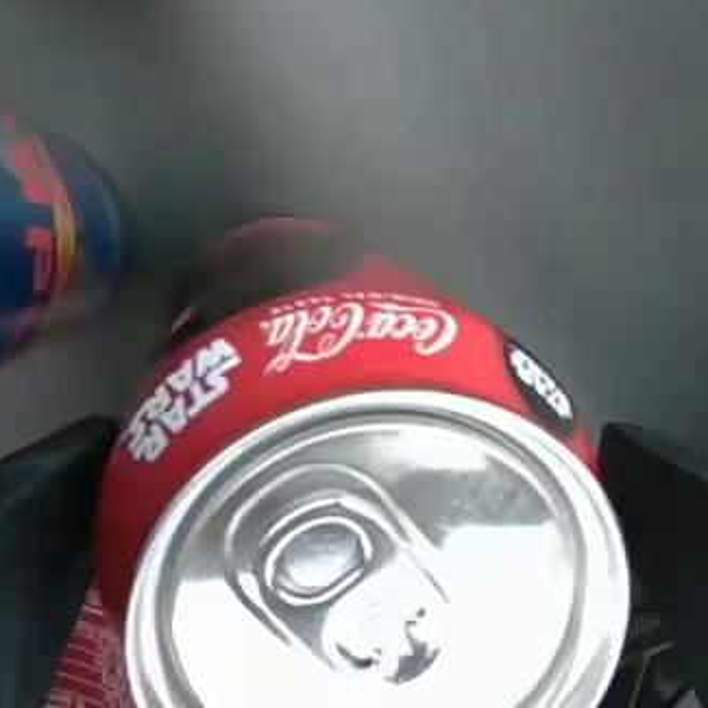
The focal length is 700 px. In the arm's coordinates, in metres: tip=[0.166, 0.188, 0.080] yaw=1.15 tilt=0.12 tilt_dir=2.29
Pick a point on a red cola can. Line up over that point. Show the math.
Red cola can: pixel (358, 513)
Going straight down, the gripper lands at: (361, 441)
Offset right in the picture ~ -0.005 m
Offset up in the picture ~ 0.006 m (measured in the arm's xy plane; from this camera angle, the point appears below the landing spot)
Picture right, in the arm's axes = (cos(yaw), sin(yaw)) = (cos(1.15), sin(1.15)) = (0.408, 0.913)
Picture up, in the arm's axes = (-sin(yaw), cos(yaw)) = (-0.913, 0.408)
Move = offset right * picture right + offset up * picture up = -0.005 * (0.408, 0.913) + 0.006 * (-0.913, 0.408) = (-0.008, -0.002) m
Goal = tip + move = (0.166, 0.188) + (-0.008, -0.002) = (0.158, 0.186) m
Length of the move = sqrt((-0.008)**2 + (-0.002)**2) = 0.008 m
Lined up before moving (within 0.02 m)? 0.008 < 0.02, so yes
